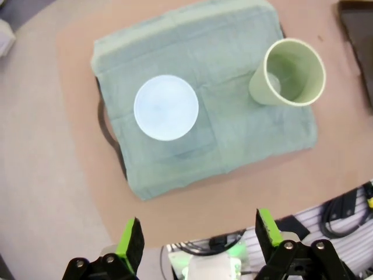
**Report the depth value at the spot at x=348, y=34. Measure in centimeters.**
Looks like 38.0 centimeters.

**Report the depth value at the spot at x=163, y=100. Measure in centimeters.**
Looks like 37.6 centimeters.

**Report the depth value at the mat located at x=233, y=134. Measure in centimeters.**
Looks like 39.4 centimeters.

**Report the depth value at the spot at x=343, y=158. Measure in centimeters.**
Looks like 42.4 centimeters.

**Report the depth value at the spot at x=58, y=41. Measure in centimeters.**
Looks like 39.7 centimeters.

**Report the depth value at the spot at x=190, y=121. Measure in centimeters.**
Looks like 37.5 centimeters.

